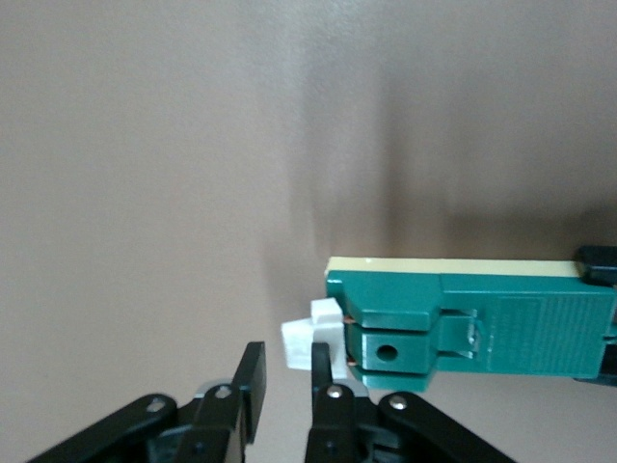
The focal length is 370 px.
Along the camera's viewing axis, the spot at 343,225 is 7.3 in out.
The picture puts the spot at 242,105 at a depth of 6.8 in.
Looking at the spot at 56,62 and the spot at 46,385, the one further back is the spot at 46,385.
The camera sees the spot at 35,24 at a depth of 7.1 in.
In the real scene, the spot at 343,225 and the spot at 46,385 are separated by 10.4 in, point to point.
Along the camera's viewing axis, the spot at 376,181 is 6.8 in out.
